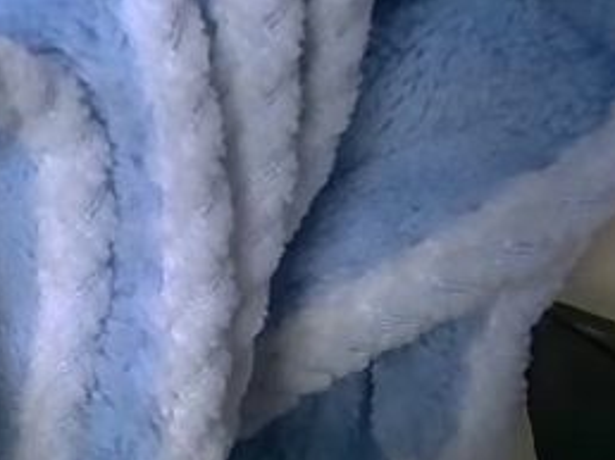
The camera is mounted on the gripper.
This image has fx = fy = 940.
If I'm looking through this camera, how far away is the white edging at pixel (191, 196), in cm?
9.2 cm
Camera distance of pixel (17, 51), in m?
0.093 m
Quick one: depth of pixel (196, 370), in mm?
91 mm
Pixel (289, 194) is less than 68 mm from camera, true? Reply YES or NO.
NO
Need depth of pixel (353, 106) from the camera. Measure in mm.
102 mm
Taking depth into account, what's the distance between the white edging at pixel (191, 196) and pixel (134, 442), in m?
0.025 m
